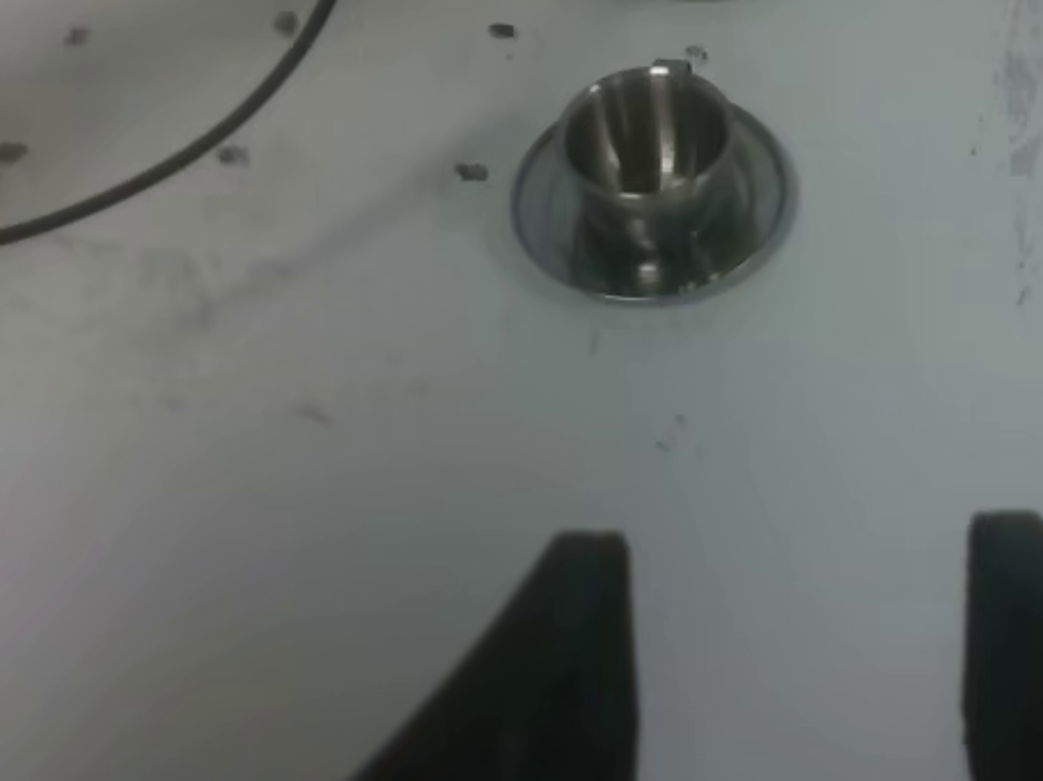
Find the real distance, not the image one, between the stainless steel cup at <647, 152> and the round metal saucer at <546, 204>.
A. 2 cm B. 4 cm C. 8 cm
B. 4 cm
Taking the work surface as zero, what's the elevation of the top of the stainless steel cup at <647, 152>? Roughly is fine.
4 cm.
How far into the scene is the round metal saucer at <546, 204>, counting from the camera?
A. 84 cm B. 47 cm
B. 47 cm
